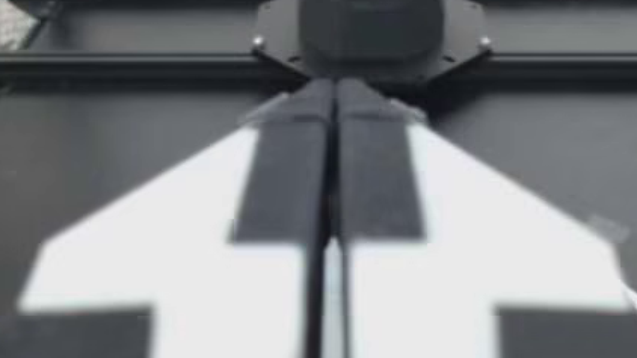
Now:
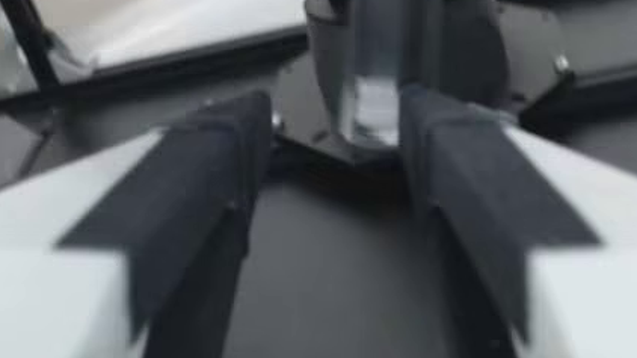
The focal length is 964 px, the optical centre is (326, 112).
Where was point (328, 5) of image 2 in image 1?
out of view
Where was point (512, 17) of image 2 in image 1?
[448, 1]
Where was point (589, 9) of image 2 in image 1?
[505, 9]
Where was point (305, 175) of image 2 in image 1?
[275, 86]
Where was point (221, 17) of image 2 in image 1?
out of view
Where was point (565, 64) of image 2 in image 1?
[486, 41]
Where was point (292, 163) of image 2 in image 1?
[265, 76]
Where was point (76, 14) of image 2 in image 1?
out of view
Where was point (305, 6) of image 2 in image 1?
out of view
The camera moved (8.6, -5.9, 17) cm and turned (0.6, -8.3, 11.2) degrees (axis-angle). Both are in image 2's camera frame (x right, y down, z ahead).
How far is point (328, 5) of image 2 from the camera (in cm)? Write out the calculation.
Match in image 1: out of view, so can't triangulate
Depth ≈ 61.7 cm
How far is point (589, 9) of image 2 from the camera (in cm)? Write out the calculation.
Match in image 1: (505, 9)
Lens distortion: small
With the camera's turn undone = (505, 9) rotated by (-0.6, 8.3, -11.2) degrees = (630, -32)
Shift in x = 630 - 589 = 41 px
Pixels from centre = 630 - 326 = 304 px
Depth = (focal length · move right - pixels from centre · move ahead) / shift = (964 · 8.6 - 304 · 17) / 41 = (8290.4 - 5168) / 41 = 3122.4 / 41 = 76.2 cm
